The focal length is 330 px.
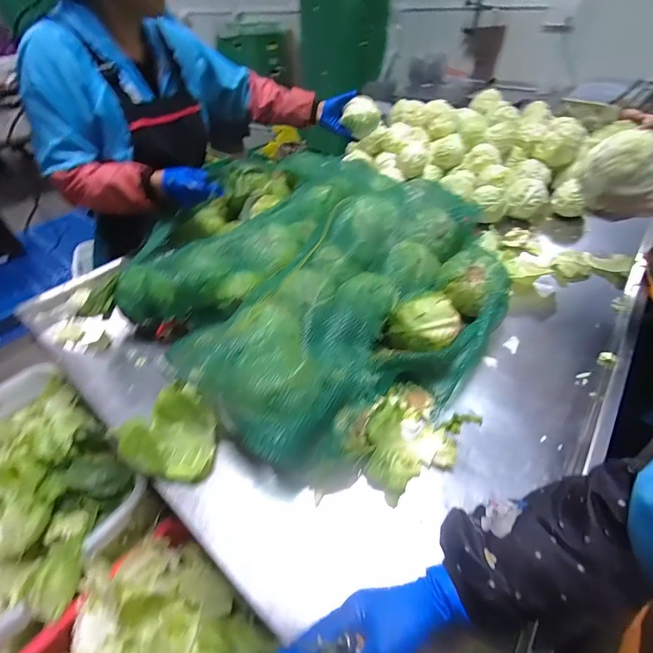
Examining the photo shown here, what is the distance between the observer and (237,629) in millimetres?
586

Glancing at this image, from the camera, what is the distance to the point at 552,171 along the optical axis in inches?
47.60

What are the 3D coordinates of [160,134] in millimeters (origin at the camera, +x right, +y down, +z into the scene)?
(-446, -517, 897)

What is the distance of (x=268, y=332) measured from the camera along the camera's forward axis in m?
0.56

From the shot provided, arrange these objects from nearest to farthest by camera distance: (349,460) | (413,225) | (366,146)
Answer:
1. (349,460)
2. (413,225)
3. (366,146)

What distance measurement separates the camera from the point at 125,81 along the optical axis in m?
0.79

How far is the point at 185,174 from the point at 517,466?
89.6 cm

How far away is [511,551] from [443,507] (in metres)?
0.22

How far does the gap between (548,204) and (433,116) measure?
0.61 m

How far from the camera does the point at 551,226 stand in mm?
1086

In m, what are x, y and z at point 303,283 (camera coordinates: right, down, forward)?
(-0.049, -0.093, 0.721)

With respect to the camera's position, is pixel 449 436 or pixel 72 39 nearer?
pixel 449 436

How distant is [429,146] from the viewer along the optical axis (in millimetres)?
1361

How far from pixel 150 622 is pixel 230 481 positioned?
367mm

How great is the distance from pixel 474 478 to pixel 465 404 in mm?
131

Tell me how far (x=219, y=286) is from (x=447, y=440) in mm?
513

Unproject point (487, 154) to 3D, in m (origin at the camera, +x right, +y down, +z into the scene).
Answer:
(0.586, -0.625, 1.216)

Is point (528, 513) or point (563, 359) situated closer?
point (528, 513)

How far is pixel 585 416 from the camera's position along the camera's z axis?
0.59 metres

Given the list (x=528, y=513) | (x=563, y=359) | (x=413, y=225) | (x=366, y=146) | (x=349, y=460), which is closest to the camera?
(x=528, y=513)

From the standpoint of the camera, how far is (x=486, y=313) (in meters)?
0.64

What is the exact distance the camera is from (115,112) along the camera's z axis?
0.79m
